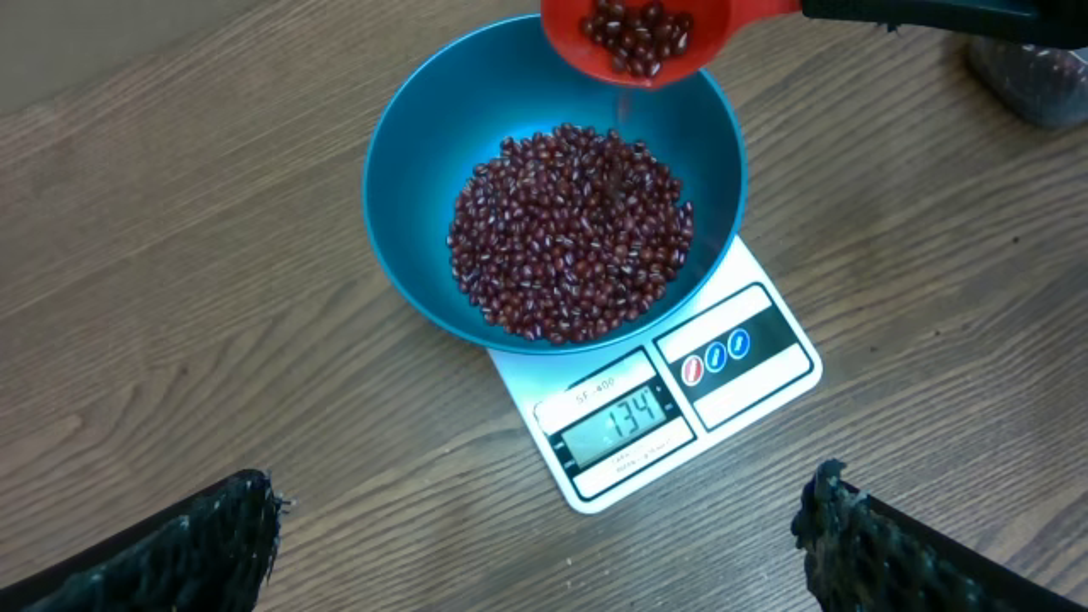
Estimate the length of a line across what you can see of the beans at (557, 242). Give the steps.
Physical span ≈ 12.3 cm
Edge pixels: (482, 314), (652, 154)
Span in pixels = √((652 - 482)² + (314 - 154)²) = 233 px
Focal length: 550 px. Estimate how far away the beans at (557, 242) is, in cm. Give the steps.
Depth = focal length · physical span / span in pixels = 550 · 12.3 / 233 = 29.0 cm
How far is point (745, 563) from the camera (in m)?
0.278
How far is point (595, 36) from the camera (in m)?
0.192
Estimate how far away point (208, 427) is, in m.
0.326
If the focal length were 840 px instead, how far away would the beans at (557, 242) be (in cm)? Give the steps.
Depth = focal length · physical span / span in pixels = 840 · 12.3 / 233 = 44.3 cm
